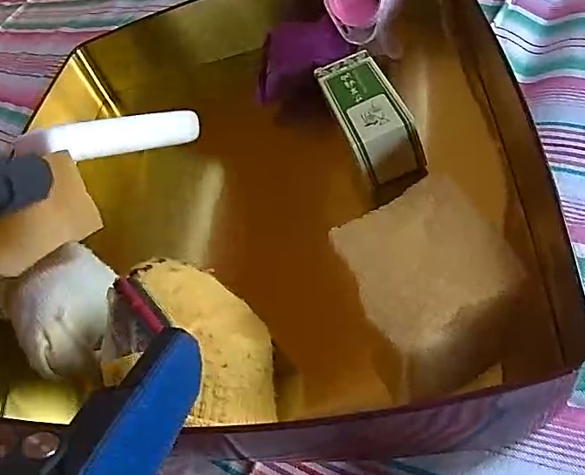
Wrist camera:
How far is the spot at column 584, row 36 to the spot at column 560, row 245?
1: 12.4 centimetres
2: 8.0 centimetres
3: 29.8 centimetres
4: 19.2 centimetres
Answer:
4
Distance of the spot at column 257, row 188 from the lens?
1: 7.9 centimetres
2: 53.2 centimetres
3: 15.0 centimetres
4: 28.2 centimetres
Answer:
4
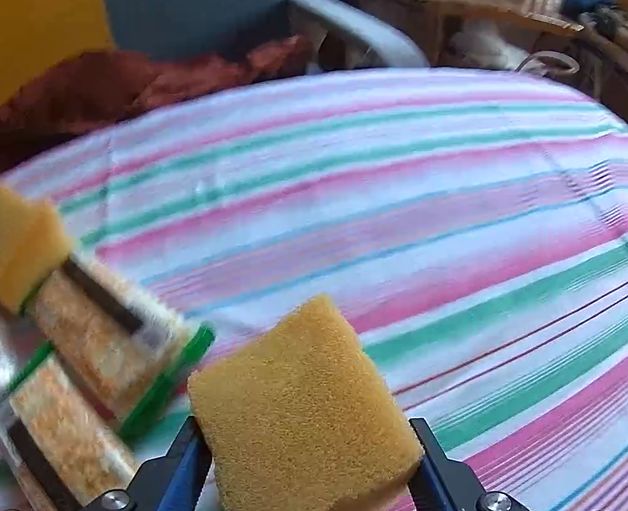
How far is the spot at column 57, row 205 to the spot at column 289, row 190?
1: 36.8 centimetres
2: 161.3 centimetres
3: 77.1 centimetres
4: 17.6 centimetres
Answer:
4
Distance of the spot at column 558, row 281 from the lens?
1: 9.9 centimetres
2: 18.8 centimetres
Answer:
2
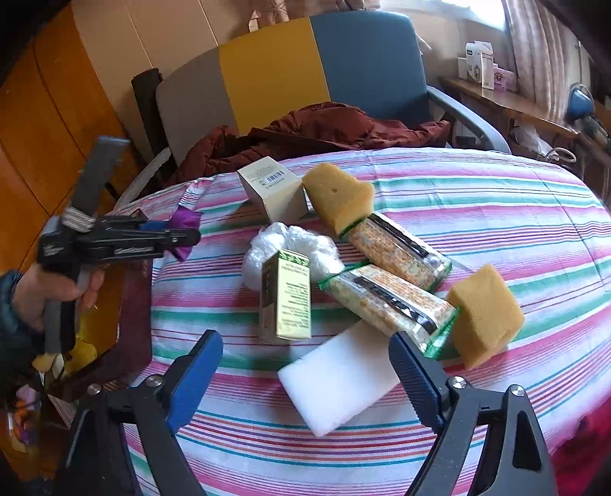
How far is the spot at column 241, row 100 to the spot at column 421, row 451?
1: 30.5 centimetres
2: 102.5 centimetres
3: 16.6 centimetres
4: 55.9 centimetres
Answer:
2
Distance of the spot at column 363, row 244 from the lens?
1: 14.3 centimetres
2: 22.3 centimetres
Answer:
2
